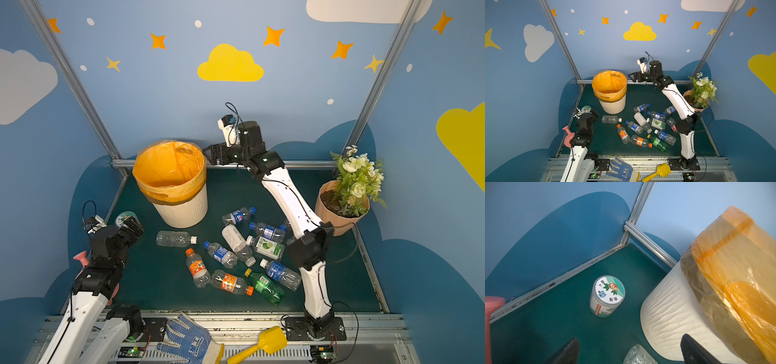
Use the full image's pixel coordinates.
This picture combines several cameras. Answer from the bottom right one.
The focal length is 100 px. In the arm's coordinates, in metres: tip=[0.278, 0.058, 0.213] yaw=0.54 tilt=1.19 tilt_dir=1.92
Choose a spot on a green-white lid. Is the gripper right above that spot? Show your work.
Green-white lid: pixel (607, 296)
Going straight down, the gripper lands at: (591, 355)
Offset right in the image ~ 0.000 m
Offset up in the image ~ 0.101 m
Image right, in the arm's axes = (cos(yaw), sin(yaw)) = (cos(0.54), sin(0.54)) = (0.858, 0.514)
Image up, in the arm's axes = (-sin(yaw), cos(yaw)) = (-0.514, 0.858)
Move = offset right * image right + offset up * image up = 0.000 * (0.858, 0.514) + 0.101 * (-0.514, 0.858) = (-0.052, 0.087) m
Goal = tip + move = (0.278, 0.058) + (-0.052, 0.087) = (0.226, 0.145) m
Length of the move = sqrt((-0.052)**2 + 0.087**2) = 0.101 m
Lined up (within 0.02 m)? 0.101 >= 0.02, so no
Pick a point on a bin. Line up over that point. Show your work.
Bin: pixel (674, 316)
Going straight down, the gripper lands at: (591, 355)
Offset right in the image ~ 0.128 m
Offset up in the image ~ 0.058 m
Image right, in the arm's axes = (cos(yaw), sin(yaw)) = (cos(0.54), sin(0.54)) = (0.858, 0.514)
Image up, in the arm's axes = (-sin(yaw), cos(yaw)) = (-0.514, 0.858)
Move = offset right * image right + offset up * image up = 0.128 * (0.858, 0.514) + 0.058 * (-0.514, 0.858) = (0.080, 0.116) m
Goal = tip + move = (0.278, 0.058) + (0.080, 0.116) = (0.358, 0.174) m
Length of the move = sqrt(0.080**2 + 0.116**2) = 0.141 m
Lined up to begin with (within 0.02 m)? 0.141 >= 0.02, so no
